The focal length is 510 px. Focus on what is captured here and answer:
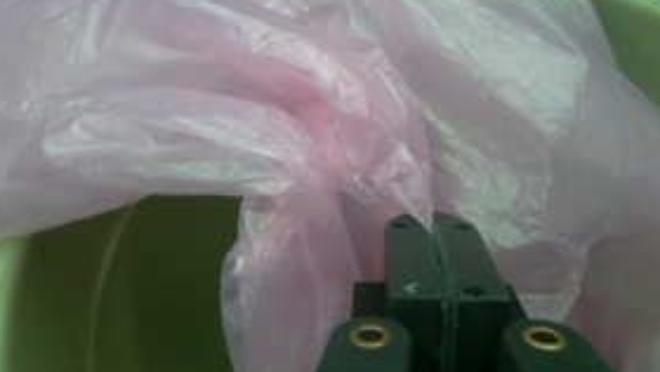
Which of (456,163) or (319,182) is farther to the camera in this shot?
(456,163)

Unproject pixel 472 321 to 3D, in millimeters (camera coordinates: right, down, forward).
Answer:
(21, 20, 74)

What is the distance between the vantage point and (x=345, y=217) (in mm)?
122

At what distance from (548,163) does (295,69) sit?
0.229ft

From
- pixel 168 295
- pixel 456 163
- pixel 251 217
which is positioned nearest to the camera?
pixel 251 217

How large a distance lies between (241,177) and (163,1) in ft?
0.171

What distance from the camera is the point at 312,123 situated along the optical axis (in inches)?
4.91

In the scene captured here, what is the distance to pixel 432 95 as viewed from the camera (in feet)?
0.454

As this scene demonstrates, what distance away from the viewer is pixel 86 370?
0.140 metres

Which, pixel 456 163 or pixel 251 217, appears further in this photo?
pixel 456 163

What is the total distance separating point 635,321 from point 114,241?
0.171 m

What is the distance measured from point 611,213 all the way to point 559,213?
0.062 ft

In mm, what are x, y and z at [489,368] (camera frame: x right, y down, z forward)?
(24, 27, 74)

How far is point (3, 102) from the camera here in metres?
0.111

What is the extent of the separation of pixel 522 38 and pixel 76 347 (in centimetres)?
14.8

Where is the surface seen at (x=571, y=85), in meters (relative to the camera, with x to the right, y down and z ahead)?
(0.066, -0.028, 0.137)

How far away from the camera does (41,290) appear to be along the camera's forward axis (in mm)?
130

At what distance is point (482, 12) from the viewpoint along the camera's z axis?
14.7 centimetres

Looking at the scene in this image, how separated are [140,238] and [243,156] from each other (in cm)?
8.4

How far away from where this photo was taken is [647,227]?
0.145 meters

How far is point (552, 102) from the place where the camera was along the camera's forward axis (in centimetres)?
13.3

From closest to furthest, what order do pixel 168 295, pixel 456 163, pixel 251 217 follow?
pixel 251 217
pixel 456 163
pixel 168 295

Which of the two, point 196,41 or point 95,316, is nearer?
point 196,41
